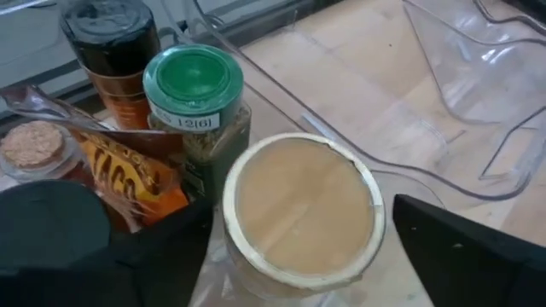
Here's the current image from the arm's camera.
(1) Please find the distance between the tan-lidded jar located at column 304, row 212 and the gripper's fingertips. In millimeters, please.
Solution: 7mm
